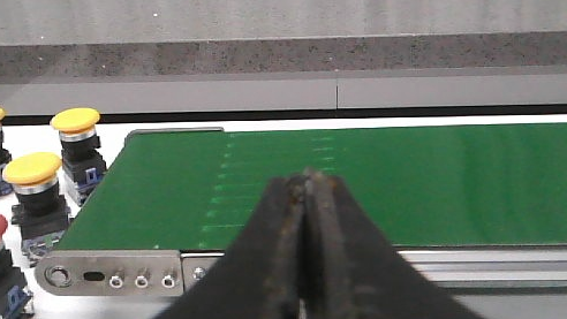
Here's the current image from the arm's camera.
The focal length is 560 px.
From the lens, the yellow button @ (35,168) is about sixteen inches away.
